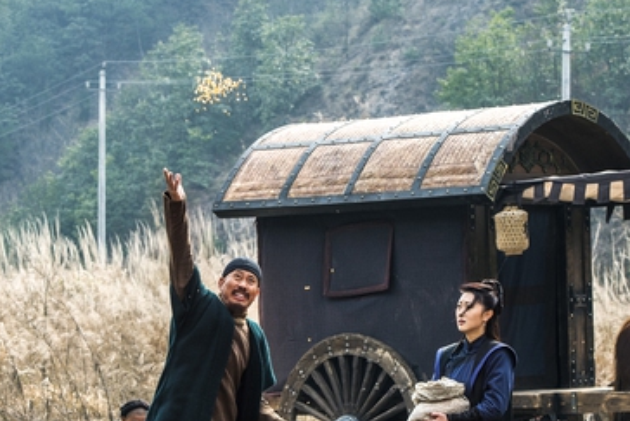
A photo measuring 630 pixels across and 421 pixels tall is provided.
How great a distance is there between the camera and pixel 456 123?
1036 cm

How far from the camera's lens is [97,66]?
49250mm

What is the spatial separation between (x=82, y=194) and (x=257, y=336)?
33159mm

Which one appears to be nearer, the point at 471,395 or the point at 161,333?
the point at 471,395

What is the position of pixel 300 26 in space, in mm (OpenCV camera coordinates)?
(-422, -5203, 44525)

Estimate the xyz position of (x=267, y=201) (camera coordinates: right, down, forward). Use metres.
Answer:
(-0.32, -0.06, 10.56)

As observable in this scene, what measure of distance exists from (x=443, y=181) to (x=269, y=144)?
5.66 feet

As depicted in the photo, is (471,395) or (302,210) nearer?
(471,395)

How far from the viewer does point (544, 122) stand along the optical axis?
402 inches

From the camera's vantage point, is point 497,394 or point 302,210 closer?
point 497,394

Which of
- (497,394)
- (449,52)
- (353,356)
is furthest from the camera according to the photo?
(449,52)

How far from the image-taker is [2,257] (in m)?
19.6

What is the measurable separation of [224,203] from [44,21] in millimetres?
40441

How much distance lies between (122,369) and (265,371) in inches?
369

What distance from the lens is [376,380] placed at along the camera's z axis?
10.4 metres

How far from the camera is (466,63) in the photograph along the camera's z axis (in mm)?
34444

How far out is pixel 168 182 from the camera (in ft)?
20.6

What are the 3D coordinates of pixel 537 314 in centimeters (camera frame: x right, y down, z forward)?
(158, 74, 1107)

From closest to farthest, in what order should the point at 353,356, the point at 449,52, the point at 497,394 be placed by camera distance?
the point at 497,394
the point at 353,356
the point at 449,52

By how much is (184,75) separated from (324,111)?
389cm

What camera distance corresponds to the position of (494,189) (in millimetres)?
9668

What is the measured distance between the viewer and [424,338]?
33.6 ft

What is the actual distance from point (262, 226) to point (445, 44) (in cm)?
3191
